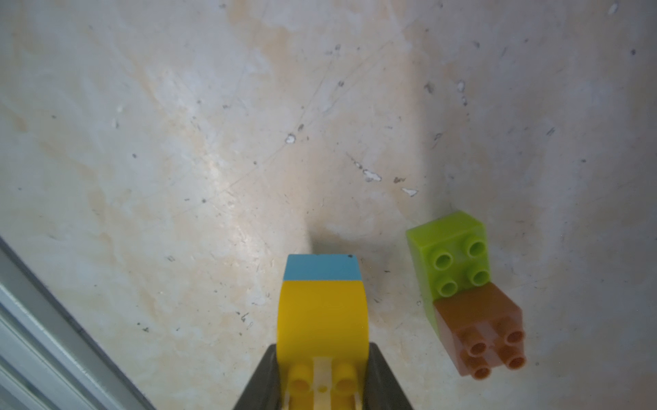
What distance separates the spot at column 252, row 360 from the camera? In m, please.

0.157 m.

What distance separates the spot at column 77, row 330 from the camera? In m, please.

0.143 m.

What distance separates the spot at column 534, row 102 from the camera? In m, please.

0.106 m.

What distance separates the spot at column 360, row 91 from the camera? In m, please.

0.102 m.

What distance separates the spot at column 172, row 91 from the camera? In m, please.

0.099 m.

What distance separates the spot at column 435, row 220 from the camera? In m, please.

0.124 m.

